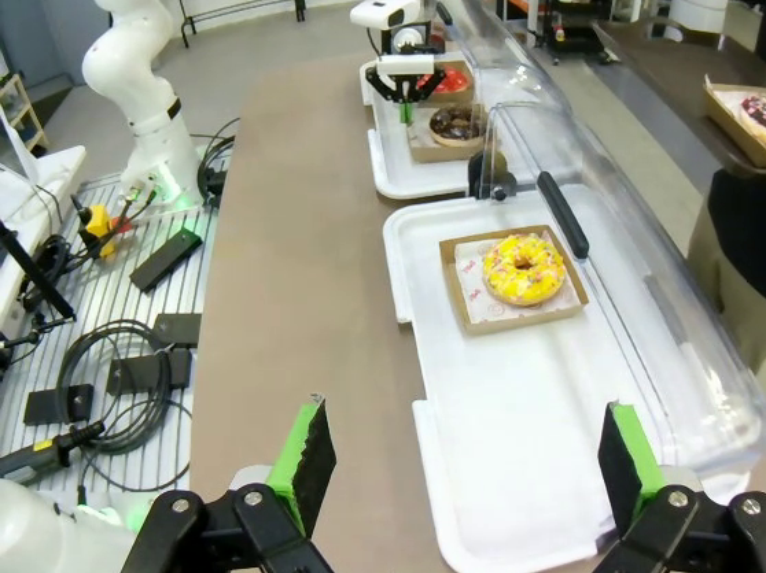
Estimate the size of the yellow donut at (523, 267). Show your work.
Real size ≈ 9.3 cm
Edge pixels: (483, 269), (564, 269)
Size in pixels = 564 − 483 = 81 px
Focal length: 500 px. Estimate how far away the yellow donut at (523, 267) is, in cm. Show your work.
Depth = focal length × real size ÷ size in pixels = 500 × 9.3 ÷ 81 = 57.4 cm
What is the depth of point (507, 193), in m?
0.639
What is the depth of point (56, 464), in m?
0.531
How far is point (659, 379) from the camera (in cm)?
30.1
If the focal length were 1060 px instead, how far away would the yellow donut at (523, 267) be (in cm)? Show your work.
Depth = focal length × real size ÷ size in pixels = 1060 × 9.3 ÷ 81 = 121.7 cm
